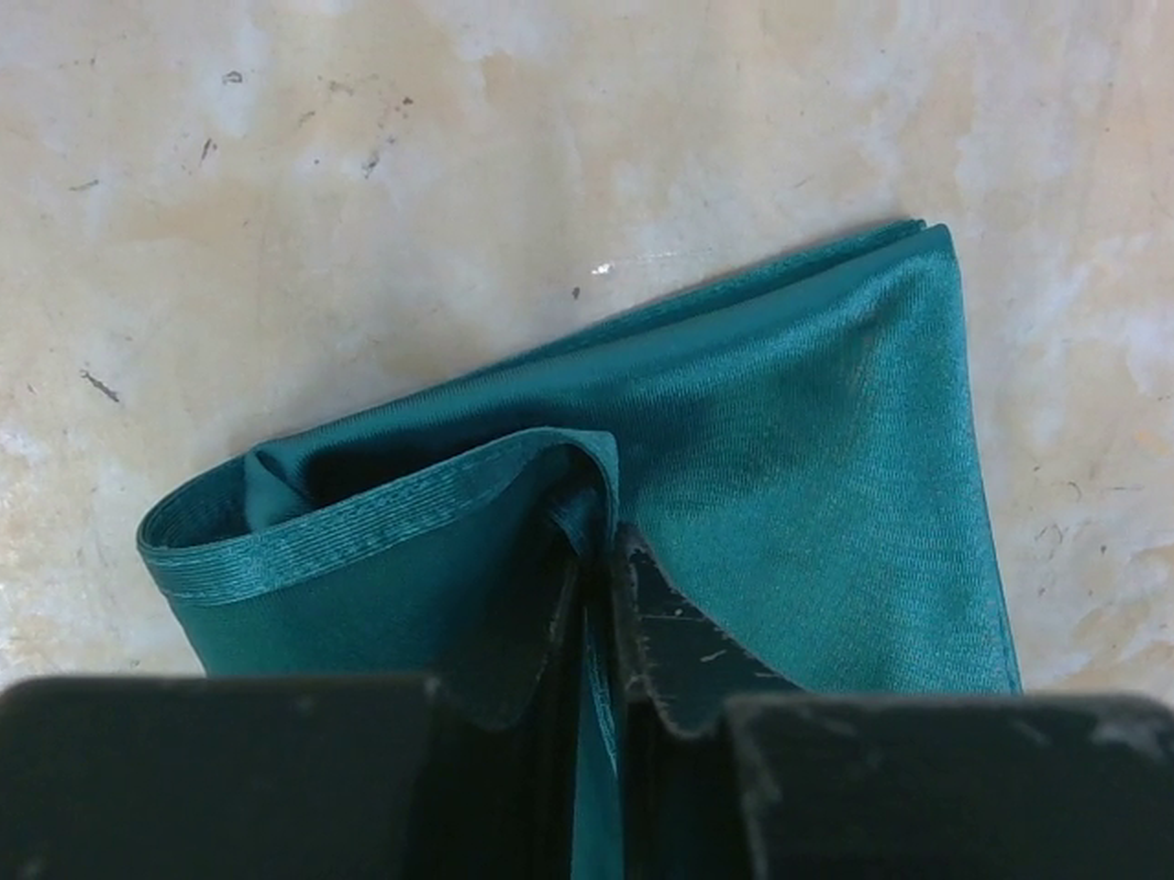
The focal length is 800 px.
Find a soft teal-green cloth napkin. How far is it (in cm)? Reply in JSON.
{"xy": [738, 420], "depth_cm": 15.7}
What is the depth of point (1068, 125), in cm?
15.9
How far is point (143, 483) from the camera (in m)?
0.139
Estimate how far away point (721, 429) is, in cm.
15.7
